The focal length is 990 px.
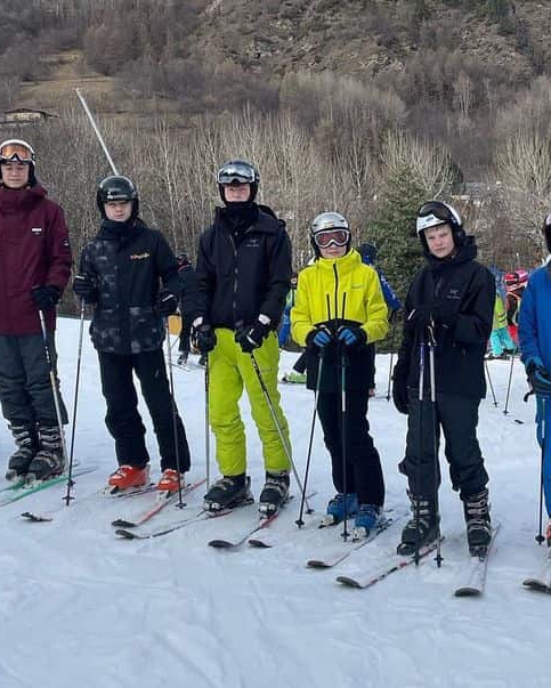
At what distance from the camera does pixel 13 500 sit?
6.68 m

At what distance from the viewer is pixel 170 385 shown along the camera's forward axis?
661 cm

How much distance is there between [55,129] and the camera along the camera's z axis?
180 feet

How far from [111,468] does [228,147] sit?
38967 mm

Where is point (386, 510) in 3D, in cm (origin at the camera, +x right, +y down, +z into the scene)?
(72, 108, 653)

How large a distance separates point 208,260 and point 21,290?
1363 millimetres

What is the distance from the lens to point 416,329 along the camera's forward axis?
565 cm

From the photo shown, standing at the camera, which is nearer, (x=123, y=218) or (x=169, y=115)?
(x=123, y=218)

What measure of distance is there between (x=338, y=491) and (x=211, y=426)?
92 cm

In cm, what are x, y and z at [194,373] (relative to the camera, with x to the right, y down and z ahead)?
(-99, 36, 1240)

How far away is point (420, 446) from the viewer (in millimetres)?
5816

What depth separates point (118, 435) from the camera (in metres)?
6.92

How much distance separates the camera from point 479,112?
74.7 m

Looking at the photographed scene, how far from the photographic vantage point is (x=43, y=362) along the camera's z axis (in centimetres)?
696

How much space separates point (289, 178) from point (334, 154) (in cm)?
1602

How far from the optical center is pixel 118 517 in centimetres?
639

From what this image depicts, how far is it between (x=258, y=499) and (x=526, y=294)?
2.20 m

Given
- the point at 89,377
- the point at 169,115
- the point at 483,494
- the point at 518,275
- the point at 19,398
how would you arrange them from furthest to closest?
the point at 169,115
the point at 518,275
the point at 89,377
the point at 19,398
the point at 483,494

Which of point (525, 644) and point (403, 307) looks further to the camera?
point (403, 307)

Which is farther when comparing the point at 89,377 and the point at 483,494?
the point at 89,377

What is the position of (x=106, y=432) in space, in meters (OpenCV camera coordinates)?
(-1.45, 0.76, 8.79)

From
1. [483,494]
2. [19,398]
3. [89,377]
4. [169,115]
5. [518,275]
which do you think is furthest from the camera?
[169,115]

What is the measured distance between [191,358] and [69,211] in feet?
95.0
